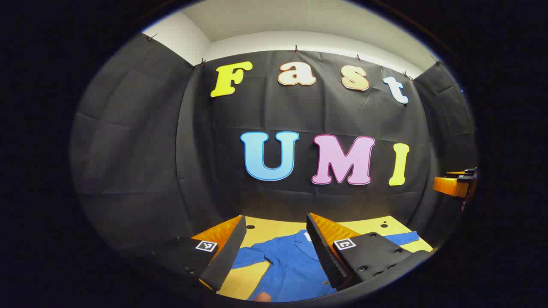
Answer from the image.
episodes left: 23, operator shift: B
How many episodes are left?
23 episodes
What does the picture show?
A fisheye view of two orange-and-black gripper fingers over a blue garment on a tan surface, with colourful letters reading "Fast UMI" on a black backdrop.
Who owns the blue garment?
Can't tell from the photo.
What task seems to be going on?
It looks like a blue garment is being handled, perhaps to fold it.
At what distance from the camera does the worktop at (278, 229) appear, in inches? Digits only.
27.6
